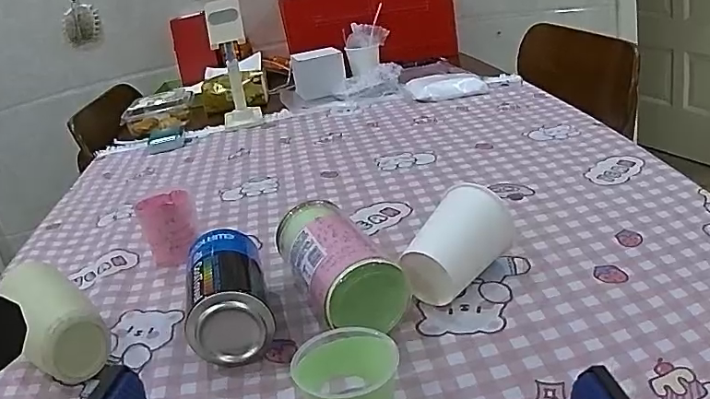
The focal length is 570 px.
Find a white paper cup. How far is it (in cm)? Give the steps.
Pixel: (467, 229)
Edge pixels: (427, 221), (484, 268)
Span in pixels = √((484 − 427)² + (268 − 221)²) = 74 px
Physical span ≈ 5.9 cm
Depth = focal length × physical span / span in pixels = 570 × 5.9 / 74 = 45.4 cm
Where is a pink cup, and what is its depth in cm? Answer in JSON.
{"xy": [165, 217], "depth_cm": 54.1}
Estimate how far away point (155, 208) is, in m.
0.54
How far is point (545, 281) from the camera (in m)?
0.45
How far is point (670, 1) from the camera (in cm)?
211.8
